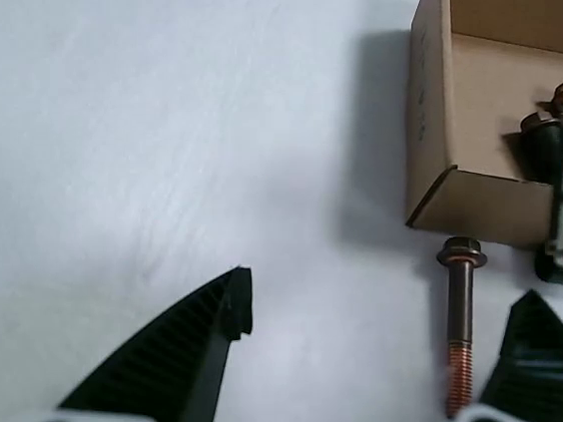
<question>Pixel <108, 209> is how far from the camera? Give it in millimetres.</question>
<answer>208</answer>
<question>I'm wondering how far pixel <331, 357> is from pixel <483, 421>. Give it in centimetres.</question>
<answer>11.2</answer>
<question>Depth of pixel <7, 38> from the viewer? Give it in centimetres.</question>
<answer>25.7</answer>
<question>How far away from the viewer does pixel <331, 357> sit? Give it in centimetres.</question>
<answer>18.4</answer>
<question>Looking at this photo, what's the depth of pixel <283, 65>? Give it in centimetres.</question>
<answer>26.7</answer>
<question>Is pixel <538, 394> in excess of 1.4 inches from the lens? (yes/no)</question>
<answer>yes</answer>
